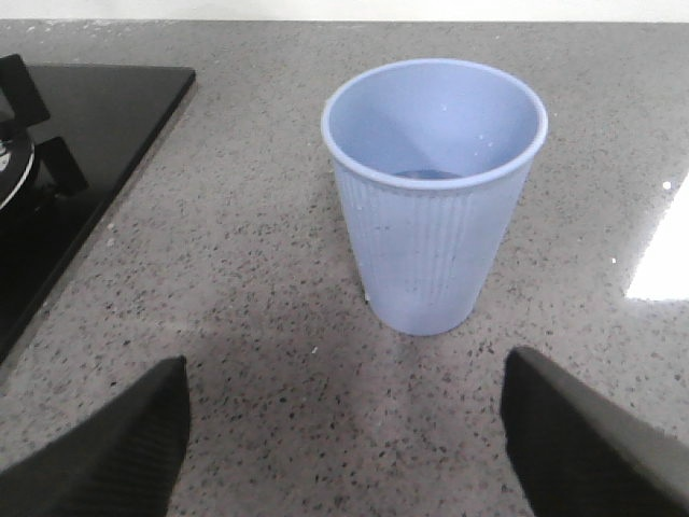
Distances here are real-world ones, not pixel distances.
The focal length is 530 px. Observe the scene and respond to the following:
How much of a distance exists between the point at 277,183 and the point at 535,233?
0.160m

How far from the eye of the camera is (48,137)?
0.379 metres

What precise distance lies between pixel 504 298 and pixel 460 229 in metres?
0.093

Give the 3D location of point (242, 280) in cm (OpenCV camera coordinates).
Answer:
(-5.7, 1.8, 28.5)

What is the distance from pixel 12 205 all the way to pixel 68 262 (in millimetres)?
65

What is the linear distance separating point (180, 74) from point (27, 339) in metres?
0.244

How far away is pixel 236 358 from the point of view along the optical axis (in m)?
0.253

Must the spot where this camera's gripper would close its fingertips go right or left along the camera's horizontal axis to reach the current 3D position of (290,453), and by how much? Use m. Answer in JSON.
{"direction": "left", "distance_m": 0.025}

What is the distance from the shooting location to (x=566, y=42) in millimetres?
435

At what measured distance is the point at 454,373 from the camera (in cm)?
24.0

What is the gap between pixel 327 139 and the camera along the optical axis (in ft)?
0.621

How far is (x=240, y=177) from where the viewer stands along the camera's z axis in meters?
0.347

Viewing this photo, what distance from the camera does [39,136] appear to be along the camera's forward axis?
38.1 cm

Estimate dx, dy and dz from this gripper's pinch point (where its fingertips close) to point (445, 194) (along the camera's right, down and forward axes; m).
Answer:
(0.031, -0.049, 0.054)

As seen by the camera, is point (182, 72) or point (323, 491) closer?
point (323, 491)

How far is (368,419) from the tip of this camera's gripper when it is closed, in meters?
0.118

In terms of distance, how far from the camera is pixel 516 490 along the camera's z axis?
0.205 metres

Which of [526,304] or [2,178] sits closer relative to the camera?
[526,304]

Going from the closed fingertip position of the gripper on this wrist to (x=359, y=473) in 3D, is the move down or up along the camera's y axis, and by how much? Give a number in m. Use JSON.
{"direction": "down", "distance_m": 0.059}

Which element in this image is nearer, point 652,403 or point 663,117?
point 652,403

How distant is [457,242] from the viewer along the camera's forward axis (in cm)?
19.4

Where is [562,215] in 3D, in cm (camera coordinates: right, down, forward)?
(12.3, -1.8, 30.4)

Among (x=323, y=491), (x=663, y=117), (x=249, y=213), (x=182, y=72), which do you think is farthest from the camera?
(x=182, y=72)

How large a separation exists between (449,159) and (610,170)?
141mm

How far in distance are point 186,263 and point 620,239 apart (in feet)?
0.785

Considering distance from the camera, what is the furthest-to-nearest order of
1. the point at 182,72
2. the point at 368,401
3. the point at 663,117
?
the point at 182,72
the point at 663,117
the point at 368,401

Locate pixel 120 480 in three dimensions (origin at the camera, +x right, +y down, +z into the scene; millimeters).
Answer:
(-35, 36, 82)
